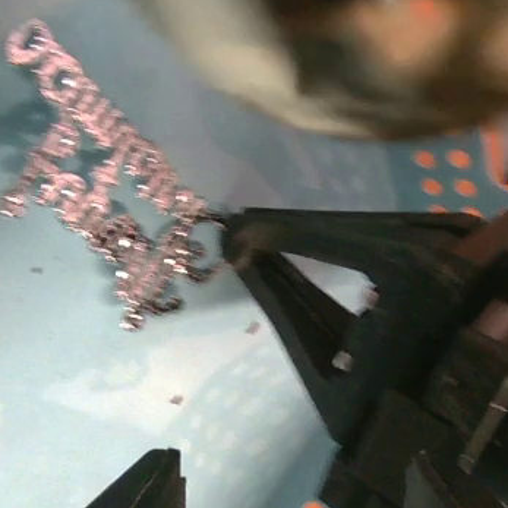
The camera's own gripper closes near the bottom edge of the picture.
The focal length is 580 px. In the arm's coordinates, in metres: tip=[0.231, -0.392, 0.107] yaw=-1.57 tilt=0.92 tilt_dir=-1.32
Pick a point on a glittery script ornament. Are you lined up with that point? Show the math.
Glittery script ornament: pixel (151, 267)
Where the gripper would land, going straight down: (24, 360)
Offset right in the image ≈ 0.042 m
Offset up in the image ≈ 0.018 m
Image right, in the arm's axes = (cos(yaw), sin(yaw)) = (cos(-1.57), sin(-1.57)) = (0.001, -1.000)
Image up, in the arm's axes = (-sin(yaw), cos(yaw)) = (1.000, 0.001)
Move = offset right × image right + offset up × image up = 0.042 × (0.001, -1.000) + 0.018 × (1.000, 0.001) = (0.018, -0.042) m
Target = tip + move = (0.231, -0.392) + (0.018, -0.042) = (0.249, -0.434) m
Length of the move = √(0.018² + (-0.042)²) = 0.046 m
Lined up (within 0.02 m)? 0.046 ≥ 0.02, so no
